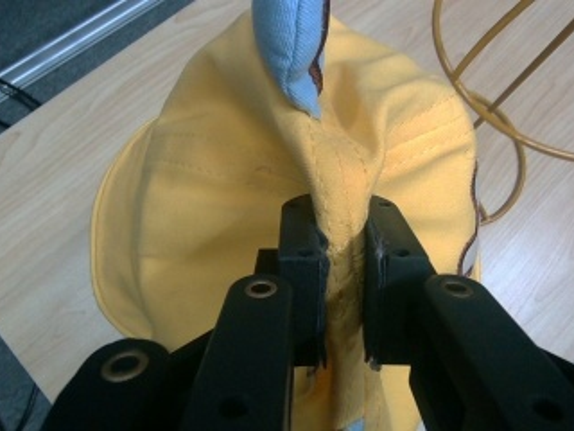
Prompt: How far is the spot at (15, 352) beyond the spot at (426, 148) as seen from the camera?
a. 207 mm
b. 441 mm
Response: a

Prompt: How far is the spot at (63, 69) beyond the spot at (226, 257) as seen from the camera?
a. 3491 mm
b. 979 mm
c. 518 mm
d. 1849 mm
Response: b

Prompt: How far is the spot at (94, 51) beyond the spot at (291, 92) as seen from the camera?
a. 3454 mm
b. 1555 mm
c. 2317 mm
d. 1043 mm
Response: d

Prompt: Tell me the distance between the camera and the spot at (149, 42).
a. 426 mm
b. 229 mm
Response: a

